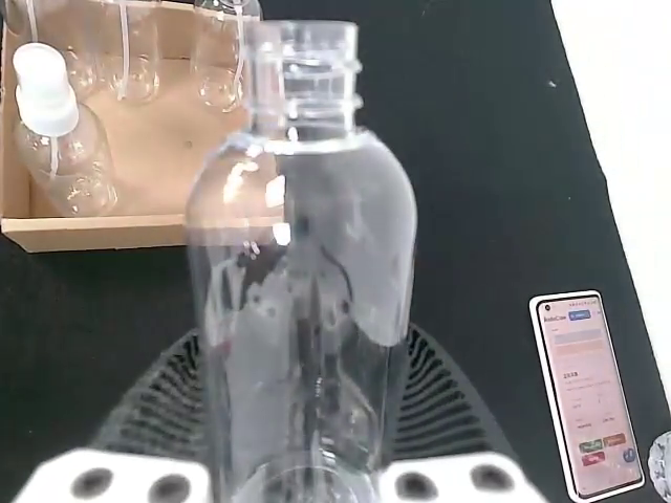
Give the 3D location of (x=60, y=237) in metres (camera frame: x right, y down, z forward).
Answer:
(-0.151, -0.004, 0.269)

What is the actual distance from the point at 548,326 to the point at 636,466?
0.14 m

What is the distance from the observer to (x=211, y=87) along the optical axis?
341 mm

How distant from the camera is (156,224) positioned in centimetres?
27.0

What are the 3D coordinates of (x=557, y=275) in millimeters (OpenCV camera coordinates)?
(198, 26, 415)

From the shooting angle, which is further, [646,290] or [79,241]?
[646,290]

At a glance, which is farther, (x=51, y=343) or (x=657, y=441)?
(x=657, y=441)

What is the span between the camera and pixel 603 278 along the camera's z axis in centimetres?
43.4

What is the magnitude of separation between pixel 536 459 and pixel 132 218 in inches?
13.41

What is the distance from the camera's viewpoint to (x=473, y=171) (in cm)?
41.2

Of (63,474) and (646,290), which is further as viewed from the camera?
(646,290)

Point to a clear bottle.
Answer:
(304, 294)

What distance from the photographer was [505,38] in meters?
0.45

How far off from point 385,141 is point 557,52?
221 millimetres

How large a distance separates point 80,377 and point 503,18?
18.25 inches

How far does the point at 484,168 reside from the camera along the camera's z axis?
1.367 ft

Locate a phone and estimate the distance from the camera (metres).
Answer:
(587,393), 0.397 metres

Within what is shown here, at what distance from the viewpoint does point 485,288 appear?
1.283 feet

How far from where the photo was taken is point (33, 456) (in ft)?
0.89
